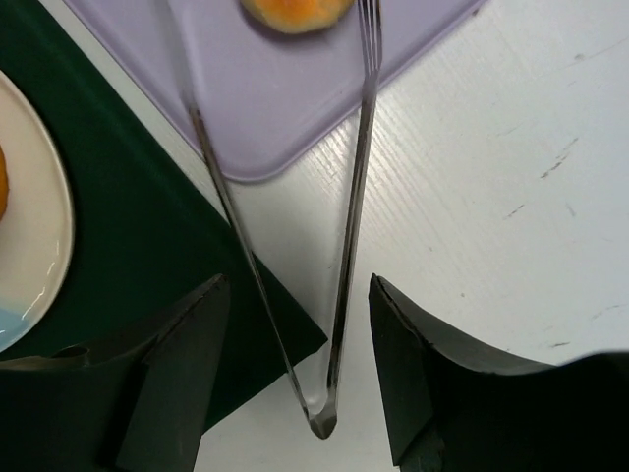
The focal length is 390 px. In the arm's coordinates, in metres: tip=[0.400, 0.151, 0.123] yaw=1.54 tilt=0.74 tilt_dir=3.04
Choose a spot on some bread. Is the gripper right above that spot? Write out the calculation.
Bread: at (291, 17)
Where the gripper would land: (294, 244)
Offset right in the image ≈ -0.003 m
Offset up in the image ≈ 0.123 m
Image right, in the arm's axes = (cos(yaw), sin(yaw)) = (cos(1.54), sin(1.54)) = (0.031, 1.000)
Image up, in the arm's axes = (-sin(yaw), cos(yaw)) = (-1.000, 0.031)
Move = offset right × image right + offset up × image up = -0.003 × (0.031, 1.000) + 0.123 × (-1.000, 0.031) = (-0.123, 0.001) m
Goal = tip + move = (0.400, 0.151) + (-0.123, 0.001) = (0.277, 0.152) m
Distance to move = √((-0.123)² + 0.001²) = 0.123 m
Lined up (within 0.02 m)? 0.123 ≥ 0.02, so no
